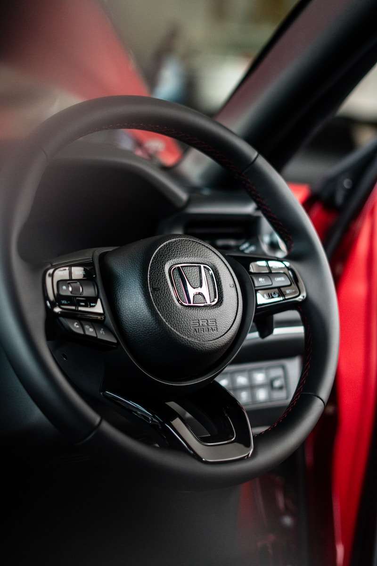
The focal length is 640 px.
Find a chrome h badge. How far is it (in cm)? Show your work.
Position in the image: (193, 285)
Edges: (172, 266), (216, 302)
Size in the image = √((216 - 172)² + (302 - 266)²) = 57 px
Physical size ≈ 5.4 cm
Depth = focal length × physical size / size in the image = 640 × 5.4 / 57 = 60.6 cm
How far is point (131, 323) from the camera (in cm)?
58.9
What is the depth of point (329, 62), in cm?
86.8
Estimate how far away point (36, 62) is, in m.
0.816
